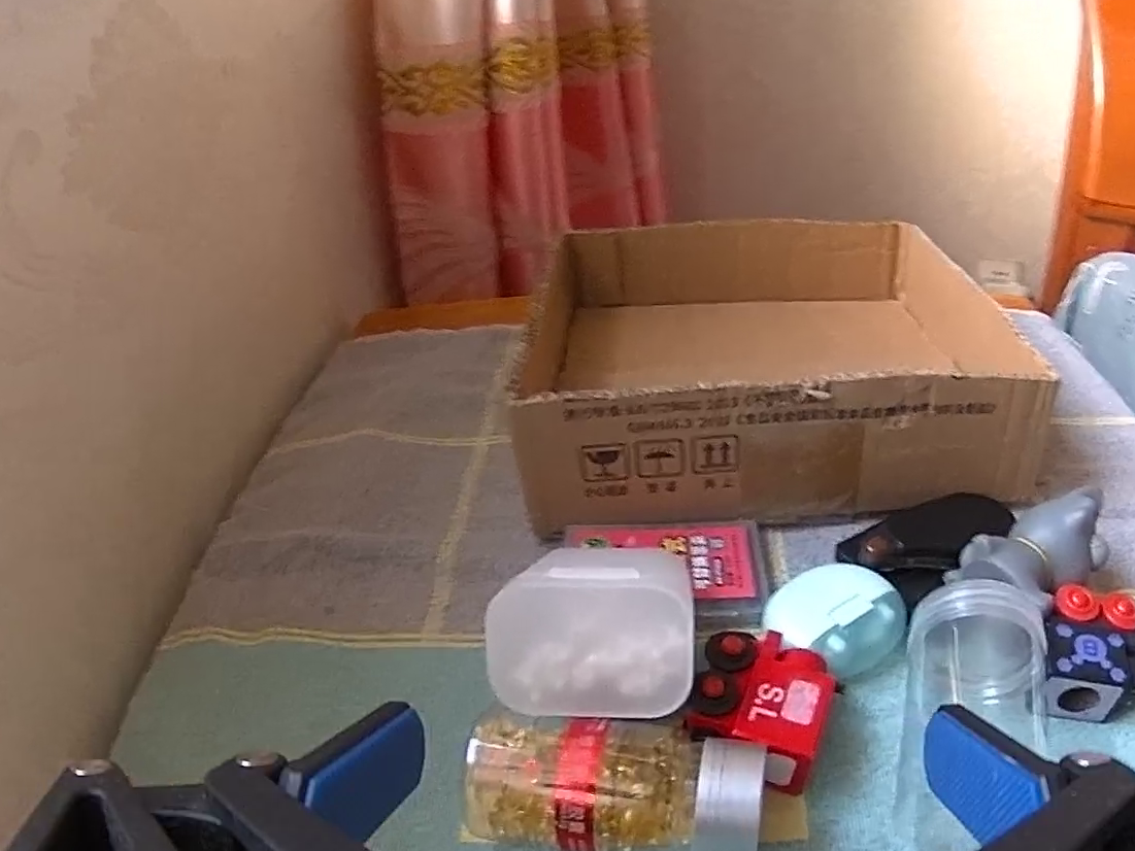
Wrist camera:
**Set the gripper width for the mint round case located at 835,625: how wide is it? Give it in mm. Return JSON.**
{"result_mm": 51}

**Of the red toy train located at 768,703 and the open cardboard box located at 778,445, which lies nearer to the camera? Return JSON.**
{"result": "red toy train"}

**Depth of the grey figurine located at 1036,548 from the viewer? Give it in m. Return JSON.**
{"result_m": 0.284}

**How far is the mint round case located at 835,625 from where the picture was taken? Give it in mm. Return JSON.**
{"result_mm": 282}

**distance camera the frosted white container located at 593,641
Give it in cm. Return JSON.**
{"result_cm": 23.6}

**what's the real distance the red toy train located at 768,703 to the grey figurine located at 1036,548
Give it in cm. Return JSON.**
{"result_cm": 12.9}

